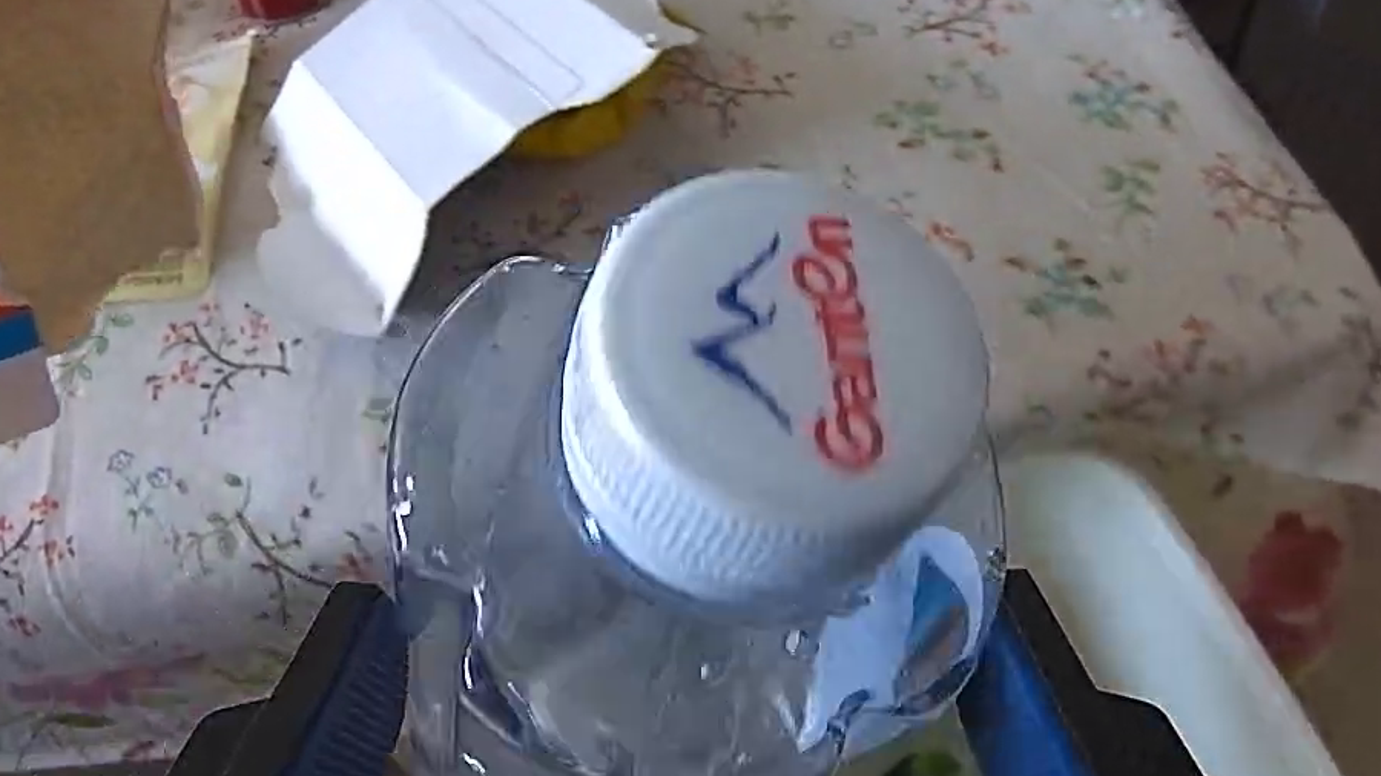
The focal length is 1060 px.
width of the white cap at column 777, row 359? 36 millimetres
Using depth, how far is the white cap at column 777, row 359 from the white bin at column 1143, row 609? 329 millimetres
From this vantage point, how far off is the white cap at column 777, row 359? 91 millimetres
